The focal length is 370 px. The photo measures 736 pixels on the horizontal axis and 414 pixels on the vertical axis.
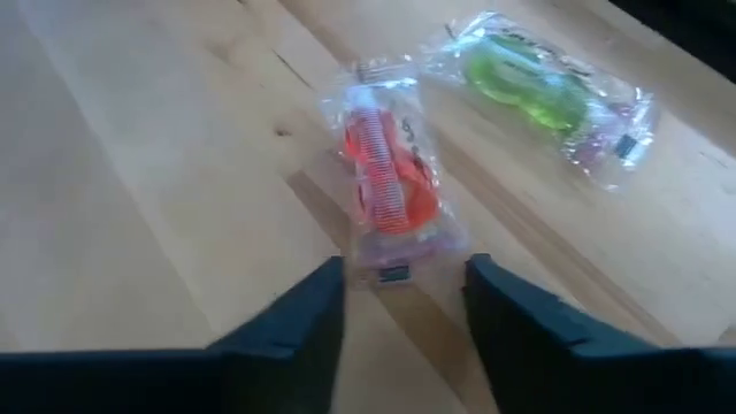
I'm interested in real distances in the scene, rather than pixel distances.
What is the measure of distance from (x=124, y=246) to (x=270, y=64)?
8.2cm

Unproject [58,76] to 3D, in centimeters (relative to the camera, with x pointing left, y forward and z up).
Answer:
(12.6, 14.7, 5.2)

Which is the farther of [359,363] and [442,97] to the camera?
[442,97]

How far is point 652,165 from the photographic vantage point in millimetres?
118

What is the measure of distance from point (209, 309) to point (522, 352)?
0.088 m

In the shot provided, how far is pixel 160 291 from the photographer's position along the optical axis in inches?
4.51

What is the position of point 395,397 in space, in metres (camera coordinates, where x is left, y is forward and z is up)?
(-0.005, 0.100, -0.051)

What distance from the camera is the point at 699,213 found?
112 millimetres

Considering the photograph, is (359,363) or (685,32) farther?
(685,32)

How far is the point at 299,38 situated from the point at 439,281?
0.106 meters

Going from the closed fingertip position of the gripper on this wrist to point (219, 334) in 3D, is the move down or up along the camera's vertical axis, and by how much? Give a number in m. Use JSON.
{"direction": "down", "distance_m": 0.019}

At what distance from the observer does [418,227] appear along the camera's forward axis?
0.381 feet

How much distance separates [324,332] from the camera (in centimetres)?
7.5

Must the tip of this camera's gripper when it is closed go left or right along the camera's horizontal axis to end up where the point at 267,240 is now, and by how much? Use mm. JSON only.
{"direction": "left", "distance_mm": 45}

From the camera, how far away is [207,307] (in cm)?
11.2

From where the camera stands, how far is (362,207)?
120mm

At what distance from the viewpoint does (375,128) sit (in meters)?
0.129

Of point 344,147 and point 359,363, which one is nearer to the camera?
point 359,363

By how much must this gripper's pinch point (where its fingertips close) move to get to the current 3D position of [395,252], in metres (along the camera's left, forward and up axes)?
(0.005, 0.005, 0.005)

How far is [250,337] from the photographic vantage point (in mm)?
60

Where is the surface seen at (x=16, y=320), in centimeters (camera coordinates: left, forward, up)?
(11.1, 11.4, -3.5)

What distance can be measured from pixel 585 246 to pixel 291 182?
0.094 m

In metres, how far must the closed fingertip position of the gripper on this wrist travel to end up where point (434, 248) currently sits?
0.010
